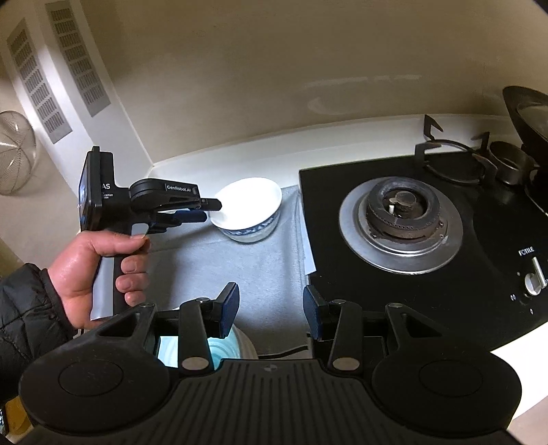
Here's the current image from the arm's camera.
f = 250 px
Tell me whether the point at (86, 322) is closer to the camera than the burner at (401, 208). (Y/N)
Y.
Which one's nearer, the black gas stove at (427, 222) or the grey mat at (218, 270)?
The black gas stove.
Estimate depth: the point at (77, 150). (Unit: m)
Approximately 0.408 m.
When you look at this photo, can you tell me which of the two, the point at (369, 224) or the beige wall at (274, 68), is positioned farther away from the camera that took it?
The beige wall at (274, 68).
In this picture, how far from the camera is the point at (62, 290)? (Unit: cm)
Approximately 18.7 cm.
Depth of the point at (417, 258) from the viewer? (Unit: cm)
Approximately 31.1 cm.
